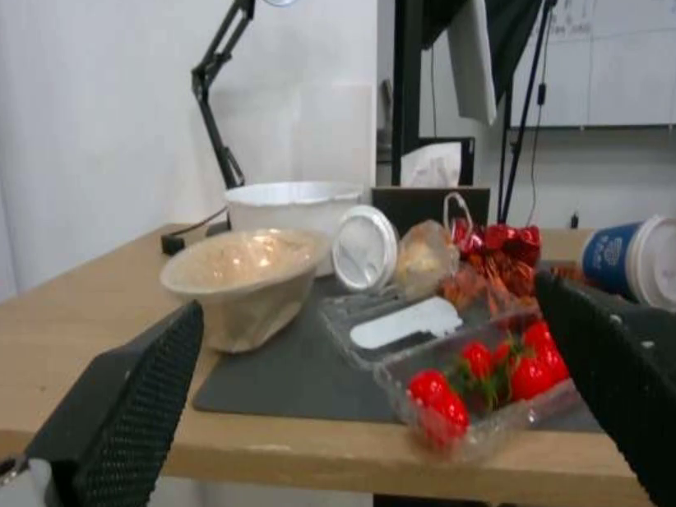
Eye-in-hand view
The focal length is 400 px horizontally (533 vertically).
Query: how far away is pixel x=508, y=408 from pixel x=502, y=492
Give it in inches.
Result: about 1.8 in
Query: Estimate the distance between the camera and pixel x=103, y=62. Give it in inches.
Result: about 33.7 in
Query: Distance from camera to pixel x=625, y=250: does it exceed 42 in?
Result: nope
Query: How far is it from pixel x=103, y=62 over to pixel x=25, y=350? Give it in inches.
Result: about 25.1 in
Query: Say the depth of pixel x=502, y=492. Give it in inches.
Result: about 9.8 in
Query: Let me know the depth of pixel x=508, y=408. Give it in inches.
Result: about 9.4 in
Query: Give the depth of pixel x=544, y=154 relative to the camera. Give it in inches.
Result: about 110.3 in
